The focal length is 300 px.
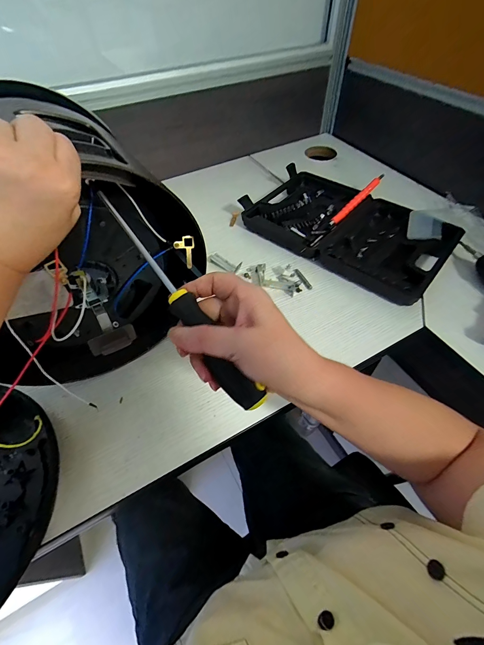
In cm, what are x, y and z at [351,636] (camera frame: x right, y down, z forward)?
(6.8, 19.5, 18.6)

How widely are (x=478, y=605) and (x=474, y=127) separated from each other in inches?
25.47

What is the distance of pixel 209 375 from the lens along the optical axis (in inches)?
8.87

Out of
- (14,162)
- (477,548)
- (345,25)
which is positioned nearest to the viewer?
(14,162)

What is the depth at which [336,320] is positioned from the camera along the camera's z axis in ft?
1.468

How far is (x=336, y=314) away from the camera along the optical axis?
0.455 metres

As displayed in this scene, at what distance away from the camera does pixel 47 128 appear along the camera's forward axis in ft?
0.648

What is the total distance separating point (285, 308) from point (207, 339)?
25.3cm

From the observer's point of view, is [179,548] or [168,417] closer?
[168,417]

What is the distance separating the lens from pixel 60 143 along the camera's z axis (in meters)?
0.198

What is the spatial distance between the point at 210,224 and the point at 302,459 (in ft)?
1.582

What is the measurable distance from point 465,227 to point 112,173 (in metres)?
0.572

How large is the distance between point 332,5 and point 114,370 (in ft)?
2.840

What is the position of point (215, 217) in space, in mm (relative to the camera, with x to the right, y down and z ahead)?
(-55, -214, 612)

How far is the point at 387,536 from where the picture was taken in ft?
0.789

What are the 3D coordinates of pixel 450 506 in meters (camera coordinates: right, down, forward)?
(0.176, 0.156, 0.253)

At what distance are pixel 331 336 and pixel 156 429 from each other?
0.869 feet

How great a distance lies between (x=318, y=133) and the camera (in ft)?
2.706

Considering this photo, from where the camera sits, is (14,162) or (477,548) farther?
(477,548)

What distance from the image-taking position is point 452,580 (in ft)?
0.628

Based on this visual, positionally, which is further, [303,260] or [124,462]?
[303,260]

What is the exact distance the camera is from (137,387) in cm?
38.3

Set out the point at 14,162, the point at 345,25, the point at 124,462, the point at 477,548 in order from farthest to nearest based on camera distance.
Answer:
the point at 345,25, the point at 124,462, the point at 477,548, the point at 14,162
